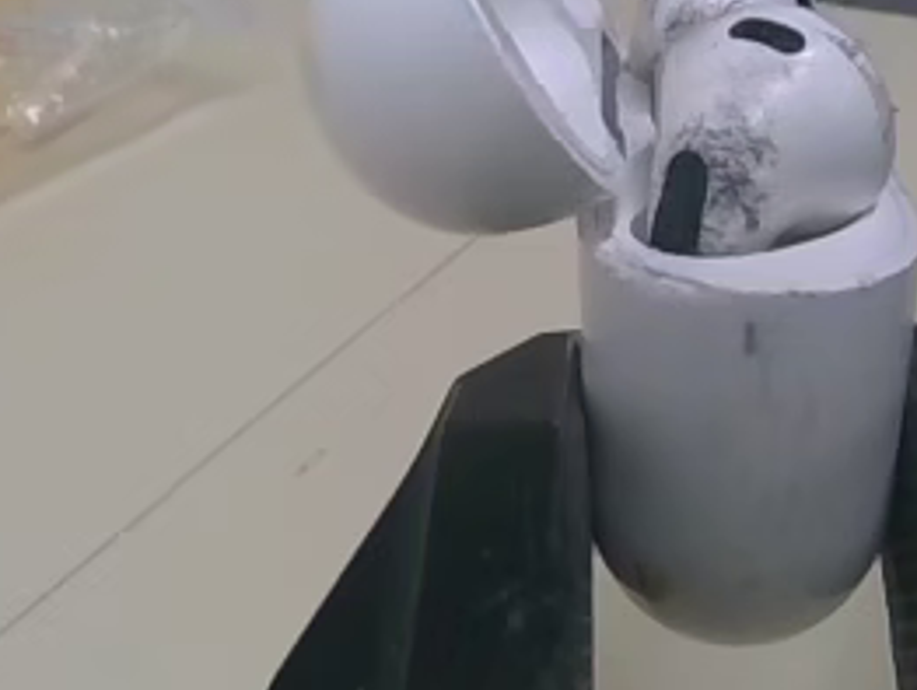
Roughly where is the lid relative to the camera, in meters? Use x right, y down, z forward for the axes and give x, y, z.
(-0.008, -0.009, 0.072)
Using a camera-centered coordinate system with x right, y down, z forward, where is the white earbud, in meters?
(0.008, -0.008, 0.075)
